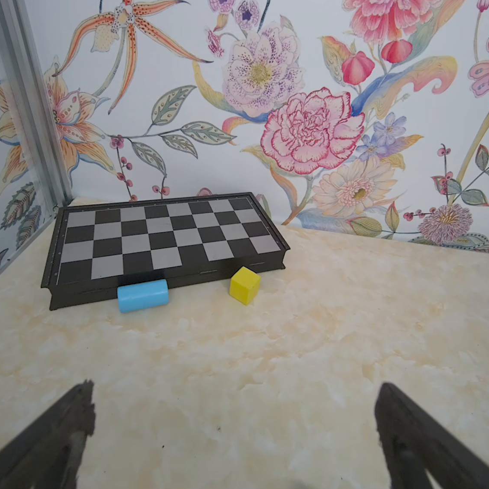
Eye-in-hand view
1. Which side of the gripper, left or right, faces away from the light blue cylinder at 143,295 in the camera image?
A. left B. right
B
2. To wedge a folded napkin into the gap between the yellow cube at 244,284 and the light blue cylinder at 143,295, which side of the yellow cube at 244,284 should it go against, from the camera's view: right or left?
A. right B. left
B
